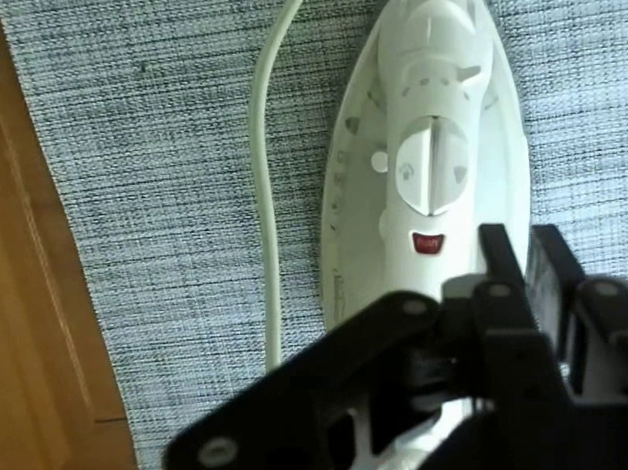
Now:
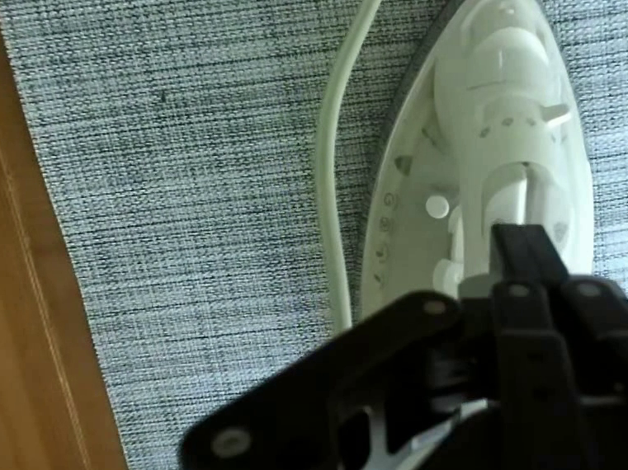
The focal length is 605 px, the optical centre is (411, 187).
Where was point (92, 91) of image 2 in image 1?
[79, 63]
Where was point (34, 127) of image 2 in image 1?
[29, 96]
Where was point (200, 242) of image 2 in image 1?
[181, 200]
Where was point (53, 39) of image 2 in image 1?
[43, 16]
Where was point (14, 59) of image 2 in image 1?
[9, 35]
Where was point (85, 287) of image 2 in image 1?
[80, 240]
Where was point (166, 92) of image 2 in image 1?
[145, 63]
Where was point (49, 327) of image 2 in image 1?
[50, 277]
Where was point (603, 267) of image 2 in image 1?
[547, 221]
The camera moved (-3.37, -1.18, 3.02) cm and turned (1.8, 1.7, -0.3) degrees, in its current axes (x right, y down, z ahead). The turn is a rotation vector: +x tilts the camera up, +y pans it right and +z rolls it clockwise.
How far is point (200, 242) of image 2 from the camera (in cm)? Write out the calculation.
Same point in image 1: (181, 200)
Lens distortion: small
With the camera's turn undone = (181, 200) rotated by (-1.8, -1.7, 0.3) degrees = (160, 218)
Disparity in x = 160 − 200 = -40 px
Pixels from centre = 160 − 411 = -251 px
Depth = (focal length × move right − pixels from centre × move ahead) ÷ disparity = (605 × (-3.37) − (-251) × 3.02) ÷ (-40) = (-2038.85 − (-758.02)) ÷ (-40) = -1280.83 ÷ (-40) = 32.0 cm
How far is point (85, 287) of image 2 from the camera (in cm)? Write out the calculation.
Same point in image 1: (80, 240)
Lens distortion: small
With the camera's turn undone = (80, 240) rotated by (-1.8, -1.7, 0.3) degrees = (55, 258)
Disparity in x = 55 − 85 = -30 px
Pixels from centre = 55 − 411 = -356 px
Depth = (focal length × move right − pixels from centre × move ahead) ÷ disparity = (605 × (-3.37) − (-356) × 3.02) ÷ (-30) = (-2038.85 − (-1075.12)) ÷ (-30) = -963.73 ÷ (-30) = 32.1 cm
